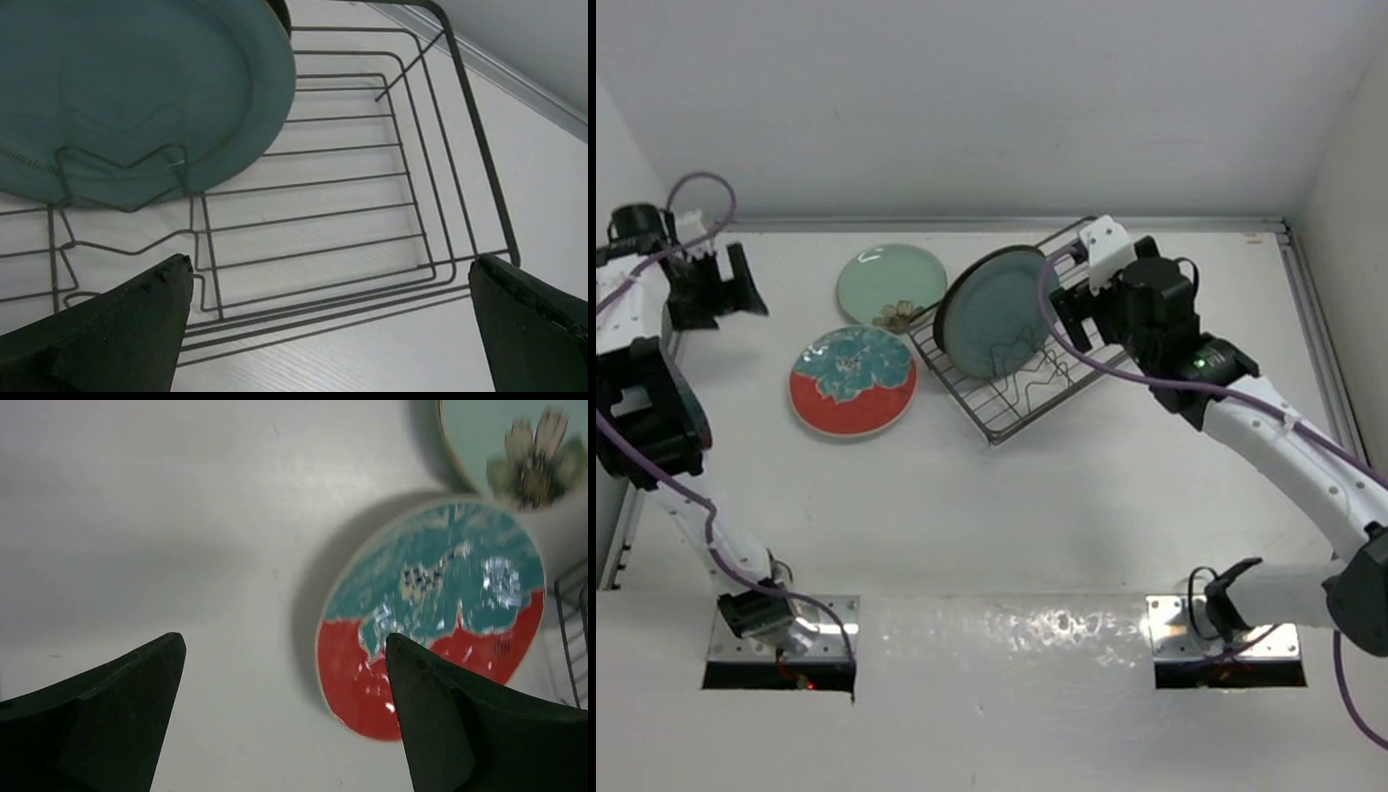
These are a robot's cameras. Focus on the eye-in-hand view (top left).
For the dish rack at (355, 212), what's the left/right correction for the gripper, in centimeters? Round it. 2 cm right.
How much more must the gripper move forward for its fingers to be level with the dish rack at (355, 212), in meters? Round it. 0.19 m.
